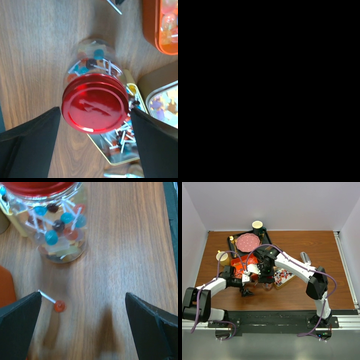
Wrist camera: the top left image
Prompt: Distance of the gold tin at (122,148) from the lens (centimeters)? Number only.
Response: 34

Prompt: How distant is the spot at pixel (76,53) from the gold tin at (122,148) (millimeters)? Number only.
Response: 255

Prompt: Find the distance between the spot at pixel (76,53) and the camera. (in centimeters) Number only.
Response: 20

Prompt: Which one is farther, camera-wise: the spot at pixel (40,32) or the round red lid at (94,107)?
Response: spot at pixel (40,32)

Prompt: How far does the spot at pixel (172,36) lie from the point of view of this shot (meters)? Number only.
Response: 0.21

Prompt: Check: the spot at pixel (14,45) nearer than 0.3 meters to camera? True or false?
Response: True

